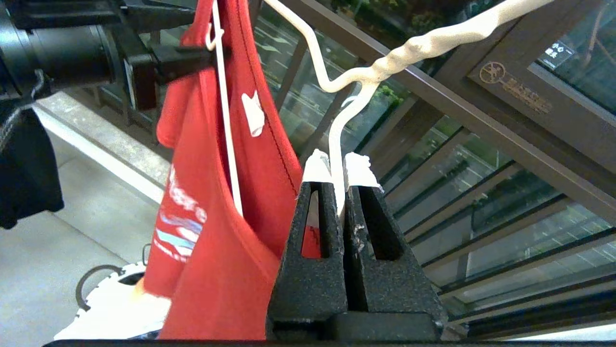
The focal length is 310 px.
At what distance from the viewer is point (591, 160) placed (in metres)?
0.559

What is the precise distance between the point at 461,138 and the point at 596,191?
253mm

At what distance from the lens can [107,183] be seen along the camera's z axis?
123.6 cm

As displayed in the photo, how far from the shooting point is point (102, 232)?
114.0cm

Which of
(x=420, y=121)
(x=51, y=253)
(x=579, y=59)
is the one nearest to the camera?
(x=579, y=59)

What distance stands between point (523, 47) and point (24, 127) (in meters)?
0.871

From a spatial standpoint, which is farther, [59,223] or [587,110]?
[59,223]

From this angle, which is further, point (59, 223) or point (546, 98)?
point (59, 223)

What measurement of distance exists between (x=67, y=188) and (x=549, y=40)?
1499 millimetres

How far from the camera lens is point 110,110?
3.749 feet

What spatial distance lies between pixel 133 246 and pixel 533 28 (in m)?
1.311

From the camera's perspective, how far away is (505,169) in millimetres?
662

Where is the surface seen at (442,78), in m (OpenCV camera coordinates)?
(0.252, -0.181, 0.593)

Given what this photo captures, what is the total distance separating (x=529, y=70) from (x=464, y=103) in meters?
0.110

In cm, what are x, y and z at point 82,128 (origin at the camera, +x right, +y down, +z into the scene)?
(-81.6, -16.1, 109.9)

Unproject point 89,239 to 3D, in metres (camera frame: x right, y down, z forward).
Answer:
(-0.800, 0.238, 1.115)

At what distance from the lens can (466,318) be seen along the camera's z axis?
1.034 metres

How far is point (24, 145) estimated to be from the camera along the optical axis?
0.567m

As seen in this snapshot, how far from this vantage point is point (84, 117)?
1.116 meters

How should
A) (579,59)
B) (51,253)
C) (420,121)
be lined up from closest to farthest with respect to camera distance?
(579,59) < (420,121) < (51,253)

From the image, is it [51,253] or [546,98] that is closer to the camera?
[546,98]

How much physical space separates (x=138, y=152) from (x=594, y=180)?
1274mm

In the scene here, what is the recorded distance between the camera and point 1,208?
2.072ft
